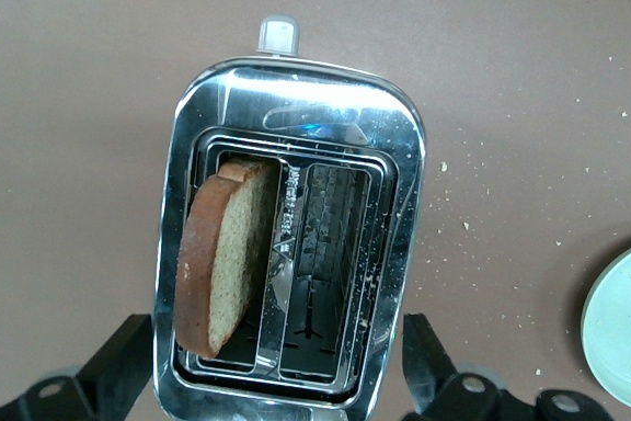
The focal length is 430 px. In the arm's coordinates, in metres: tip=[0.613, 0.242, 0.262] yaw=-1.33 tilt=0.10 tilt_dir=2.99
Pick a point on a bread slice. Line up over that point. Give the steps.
Bread slice: at (226, 242)
Where the gripper would land: (294, 242)
Gap right in the picture ≈ -0.034 m
Gap up in the picture ≈ 0.010 m
Picture right, in the arm's axes = (cos(yaw), sin(yaw)) = (cos(-1.33), sin(-1.33)) = (0.238, -0.971)
Picture up, in the arm's axes = (-sin(yaw), cos(yaw)) = (0.971, 0.238)
Move = gap right × picture right + gap up × picture up = -0.034 × (0.238, -0.971) + 0.010 × (0.971, 0.238) = (0.002, 0.035) m
New position = tip + move = (0.613, 0.242) + (0.002, 0.035) = (0.615, 0.277) m
Distance to move = √(0.002² + 0.035²) = 0.035 m
Already lined up (within 0.02 m)? 0.035 ≥ 0.02, so no
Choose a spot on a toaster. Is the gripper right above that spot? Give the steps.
Toaster: at (306, 355)
Where the gripper would land: (294, 242)
Gap right in the picture ≈ 0.005 m
Gap up in the picture ≈ -0.090 m
Picture right, in the arm's axes = (cos(yaw), sin(yaw)) = (cos(-1.33), sin(-1.33)) = (0.238, -0.971)
Picture up, in the arm's axes = (-sin(yaw), cos(yaw)) = (0.971, 0.238)
Move = gap right × picture right + gap up × picture up = 0.005 × (0.238, -0.971) + (-0.090) × (0.971, 0.238) = (-0.086, -0.026) m
New position = tip + move = (0.613, 0.242) + (-0.086, -0.026) = (0.527, 0.216) m
Distance to move = √((-0.086)² + (-0.026)²) = 0.090 m
Lined up (within 0.02 m)? 0.090 ≥ 0.02, so no
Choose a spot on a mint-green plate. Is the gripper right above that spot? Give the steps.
Mint-green plate: at (617, 316)
Where the gripper would land: (294, 242)
Gap right in the picture ≈ 0.323 m
Gap up in the picture ≈ -0.153 m
Picture right, in the arm's axes = (cos(yaw), sin(yaw)) = (cos(-1.33), sin(-1.33)) = (0.238, -0.971)
Picture up, in the arm's axes = (-sin(yaw), cos(yaw)) = (0.971, 0.238)
Move = gap right × picture right + gap up × picture up = 0.323 × (0.238, -0.971) + (-0.153) × (0.971, 0.238) = (-0.072, -0.350) m
New position = tip + move = (0.613, 0.242) + (-0.072, -0.350) = (0.541, -0.108) m
Distance to move = √((-0.072)² + (-0.350)²) = 0.357 m
Lined up (within 0.02 m)? 0.357 ≥ 0.02, so no
